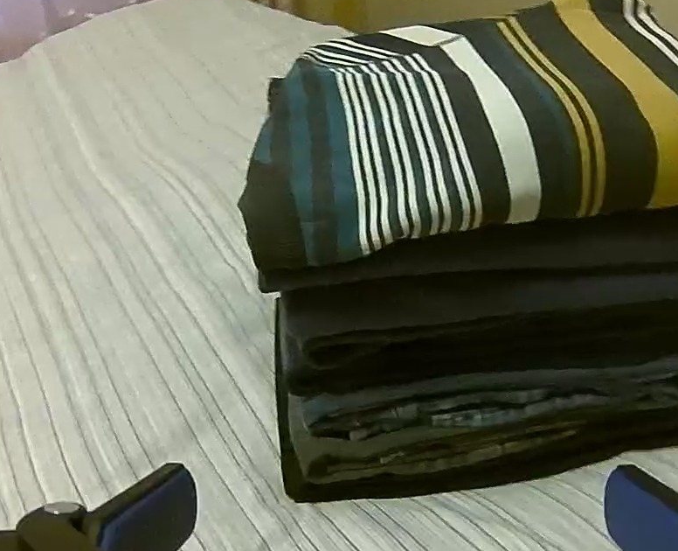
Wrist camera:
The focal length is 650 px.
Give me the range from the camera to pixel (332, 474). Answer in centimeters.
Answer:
46.8 centimeters
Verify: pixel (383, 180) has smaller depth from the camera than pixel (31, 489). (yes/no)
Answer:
yes
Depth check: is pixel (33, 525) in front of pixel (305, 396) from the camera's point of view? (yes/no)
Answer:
yes
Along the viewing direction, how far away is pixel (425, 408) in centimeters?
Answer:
45.3 centimeters
